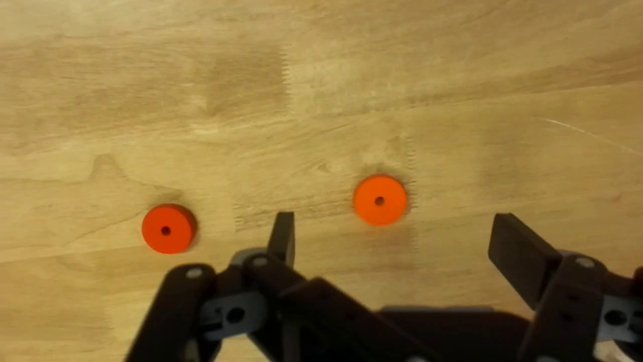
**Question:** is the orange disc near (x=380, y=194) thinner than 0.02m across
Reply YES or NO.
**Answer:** NO

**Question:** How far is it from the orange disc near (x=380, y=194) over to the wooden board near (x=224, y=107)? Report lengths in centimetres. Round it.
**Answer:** Around 13cm.

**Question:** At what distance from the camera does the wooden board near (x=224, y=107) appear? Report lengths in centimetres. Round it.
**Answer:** Close to 26cm.

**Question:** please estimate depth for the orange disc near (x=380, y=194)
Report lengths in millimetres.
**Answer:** 262mm from the camera.

